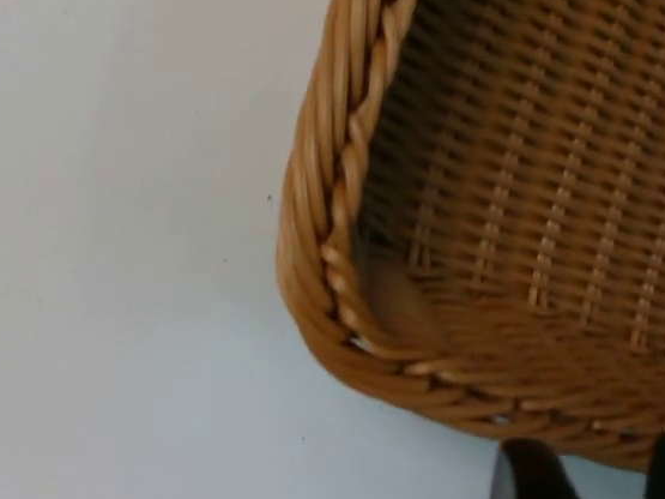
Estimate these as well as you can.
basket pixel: column 482, row 216
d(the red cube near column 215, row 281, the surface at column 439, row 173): No red cube in view.
